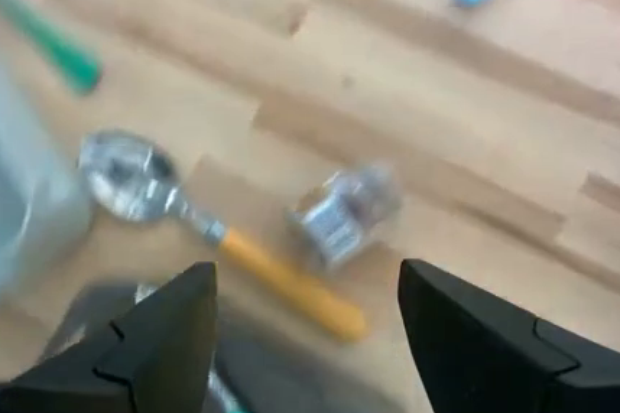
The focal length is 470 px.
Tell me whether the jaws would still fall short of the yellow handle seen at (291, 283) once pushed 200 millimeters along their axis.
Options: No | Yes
No
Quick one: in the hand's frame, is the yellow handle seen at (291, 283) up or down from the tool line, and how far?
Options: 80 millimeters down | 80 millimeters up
80 millimeters down
